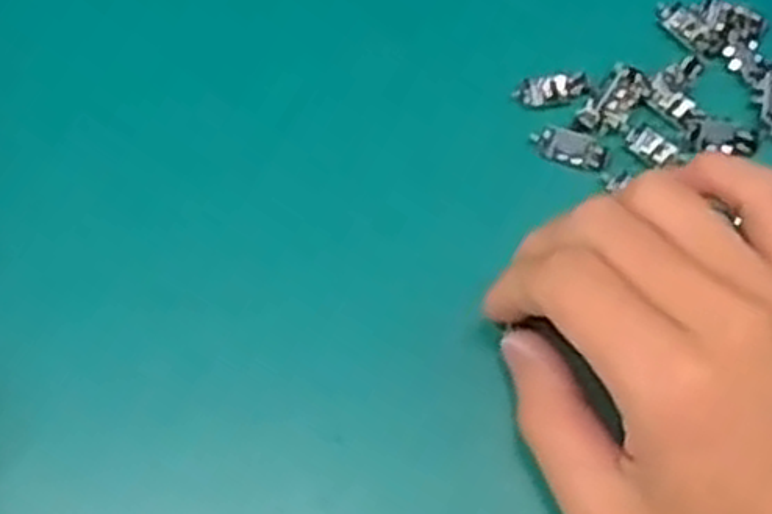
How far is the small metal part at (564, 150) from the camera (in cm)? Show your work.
Opposite edges: (529, 138), (609, 158)
True size ≈ 2.7 cm
Apparent size = sqrt((609 - 529)^2 + (158 - 138)^2) = 82 px
Focal length ≈ 1130 px
Depth = focal length * true size / apparent size = 1130 * 2.7 / 82 = 37.2 cm
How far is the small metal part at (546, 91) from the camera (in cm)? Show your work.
Opposite edges: (513, 96), (590, 84)
True size ≈ 2.7 cm
Apparent size = sqrt((590 - 513)^2 + (96 - 84)^2) = 78 px
Depth = focal length * true size / apparent size = 1130 * 2.7 / 78 = 39.1 cm
